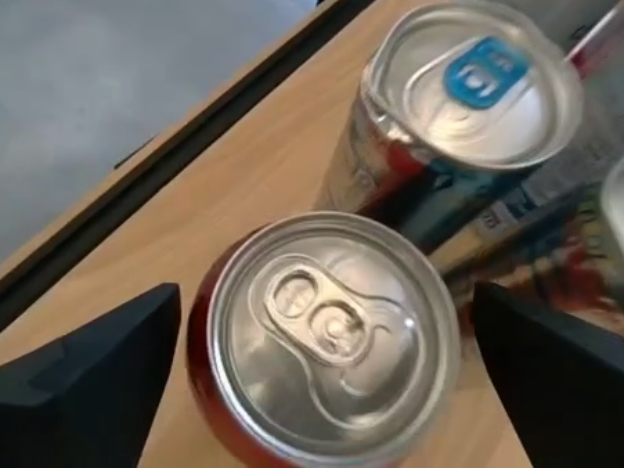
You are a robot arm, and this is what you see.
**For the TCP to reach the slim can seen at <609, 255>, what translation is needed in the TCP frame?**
To get to the slim can seen at <609, 255>: 0.066 m to the right, 0.014 m up and 0.003 m back.

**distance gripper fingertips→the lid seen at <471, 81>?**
Distance is 0.068 m.

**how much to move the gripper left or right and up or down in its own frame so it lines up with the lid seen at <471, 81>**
The alignment correction needed for the lid seen at <471, 81> in gripper coordinates is 0.039 m to the right and 0.051 m up.

